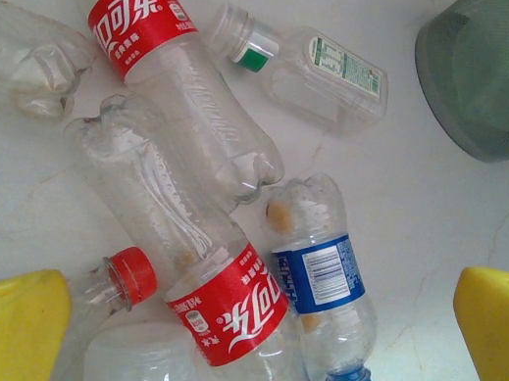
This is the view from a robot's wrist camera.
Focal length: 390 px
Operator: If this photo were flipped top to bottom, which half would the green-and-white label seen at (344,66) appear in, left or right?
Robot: Right.
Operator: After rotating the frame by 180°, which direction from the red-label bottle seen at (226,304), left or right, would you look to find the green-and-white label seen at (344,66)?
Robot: Left.
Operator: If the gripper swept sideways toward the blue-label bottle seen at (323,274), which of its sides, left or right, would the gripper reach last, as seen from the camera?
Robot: Right.
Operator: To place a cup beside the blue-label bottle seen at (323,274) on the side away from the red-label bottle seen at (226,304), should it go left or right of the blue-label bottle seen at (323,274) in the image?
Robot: Right.
